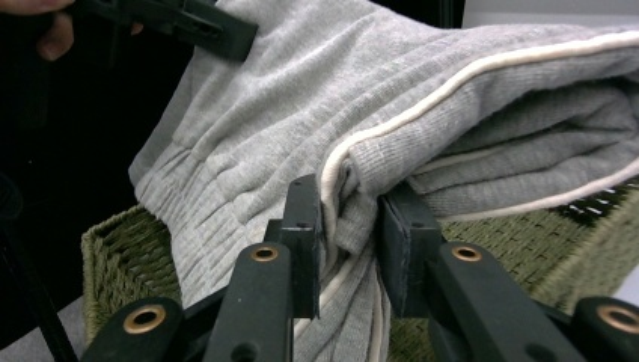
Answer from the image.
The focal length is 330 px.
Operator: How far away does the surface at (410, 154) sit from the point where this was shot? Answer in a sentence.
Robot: Seen from the camera, the surface at (410, 154) lies at a depth of 8.0 cm.
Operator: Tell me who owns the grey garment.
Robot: The photo can't tell me who owns the grey garment.
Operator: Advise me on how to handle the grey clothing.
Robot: Grip a bunched fold firmly and lift gently.
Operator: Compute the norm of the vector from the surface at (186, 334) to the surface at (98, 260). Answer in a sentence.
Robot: The real-world distance between the surface at (186, 334) and the surface at (98, 260) is approximately 24.3 cm.
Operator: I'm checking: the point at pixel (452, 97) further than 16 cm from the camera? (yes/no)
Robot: no
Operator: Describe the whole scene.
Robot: A black gripper is pinching a piece of grey clothing with pale piping along its edge. Behind and below it is a green woven basket, and another black gripper-like tool and part of a hand are visible at the upper left. The background on the left is mostly dark.
